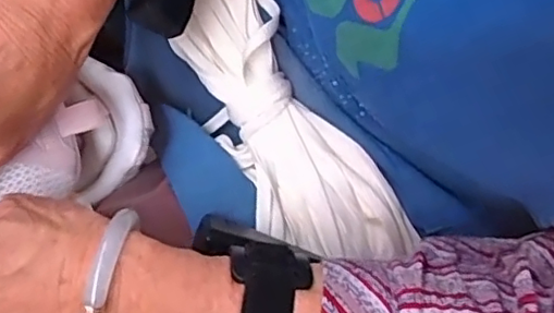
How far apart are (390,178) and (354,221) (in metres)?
0.037

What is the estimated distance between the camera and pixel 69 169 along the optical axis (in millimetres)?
342

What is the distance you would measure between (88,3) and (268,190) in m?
0.152

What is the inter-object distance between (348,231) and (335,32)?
0.121 meters

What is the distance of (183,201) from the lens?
384 millimetres

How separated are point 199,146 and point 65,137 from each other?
0.091 metres

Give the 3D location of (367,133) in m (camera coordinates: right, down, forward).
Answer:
(0.053, -0.014, 0.393)

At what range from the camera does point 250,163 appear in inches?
15.51

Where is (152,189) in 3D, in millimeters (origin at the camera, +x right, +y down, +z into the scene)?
(-76, 20, 386)

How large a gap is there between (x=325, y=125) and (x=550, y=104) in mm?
156

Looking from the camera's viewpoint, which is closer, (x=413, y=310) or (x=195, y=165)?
(x=413, y=310)

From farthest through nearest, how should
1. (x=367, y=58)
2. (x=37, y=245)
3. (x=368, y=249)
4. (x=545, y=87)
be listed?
1. (x=368, y=249)
2. (x=367, y=58)
3. (x=37, y=245)
4. (x=545, y=87)

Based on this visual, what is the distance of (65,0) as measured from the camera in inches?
11.26

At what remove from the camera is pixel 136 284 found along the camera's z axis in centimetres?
27.2

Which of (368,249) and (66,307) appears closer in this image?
(66,307)

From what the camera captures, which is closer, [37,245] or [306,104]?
[37,245]

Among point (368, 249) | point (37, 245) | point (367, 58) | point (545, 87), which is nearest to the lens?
point (545, 87)

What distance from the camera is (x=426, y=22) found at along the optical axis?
27.3 cm

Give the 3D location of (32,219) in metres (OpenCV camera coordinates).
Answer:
(-0.109, 0.028, 0.278)

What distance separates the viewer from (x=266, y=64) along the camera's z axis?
37.9 centimetres

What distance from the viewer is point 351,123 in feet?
1.293

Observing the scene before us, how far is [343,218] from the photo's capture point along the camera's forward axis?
378 mm

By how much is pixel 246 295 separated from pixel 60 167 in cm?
13.4
